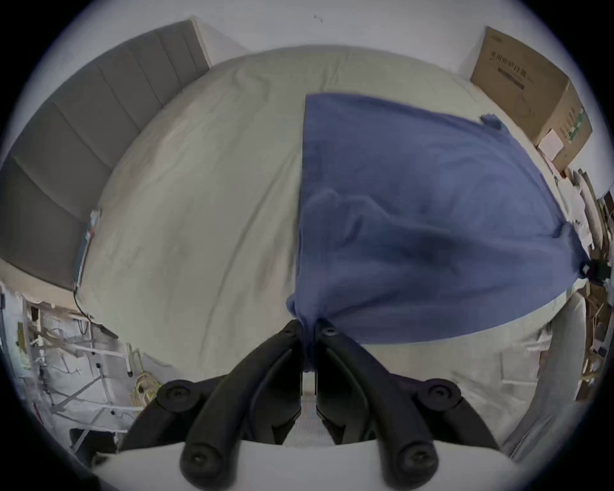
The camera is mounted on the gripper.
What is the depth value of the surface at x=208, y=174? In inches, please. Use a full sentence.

The surface at x=208, y=174 appears at a camera distance of 7.7 inches.

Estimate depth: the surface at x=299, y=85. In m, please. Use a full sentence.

From the viewpoint of this photo, the surface at x=299, y=85 is 0.271 meters away.

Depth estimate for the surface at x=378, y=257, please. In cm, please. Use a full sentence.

Looking through the camera, the surface at x=378, y=257 is about 14.6 centimeters away.

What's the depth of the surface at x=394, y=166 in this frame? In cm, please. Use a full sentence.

The surface at x=394, y=166 appears at a camera distance of 17.5 centimeters.

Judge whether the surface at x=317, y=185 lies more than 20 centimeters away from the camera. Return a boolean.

False

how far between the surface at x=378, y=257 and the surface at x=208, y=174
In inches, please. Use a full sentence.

In the real scene, the surface at x=378, y=257 and the surface at x=208, y=174 are separated by 8.5 inches, point to point.

